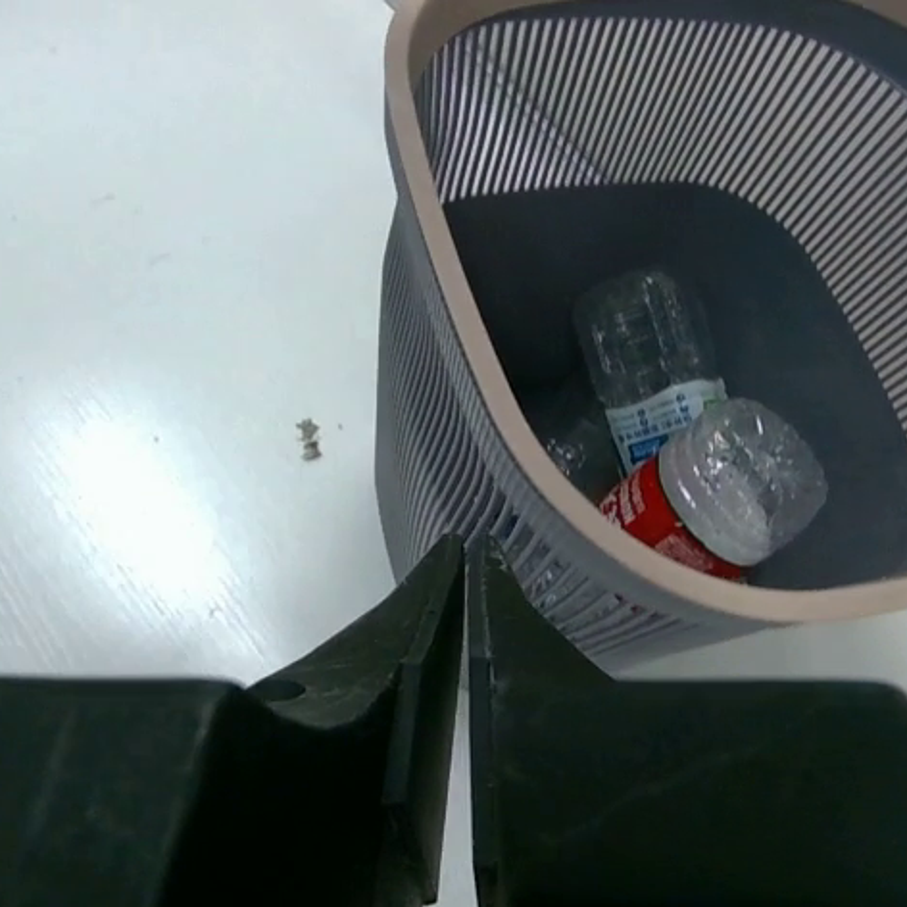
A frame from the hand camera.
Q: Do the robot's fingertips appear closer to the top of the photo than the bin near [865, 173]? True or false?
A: false
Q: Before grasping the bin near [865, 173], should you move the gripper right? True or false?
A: true
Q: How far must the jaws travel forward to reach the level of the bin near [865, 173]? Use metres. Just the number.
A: 0.236
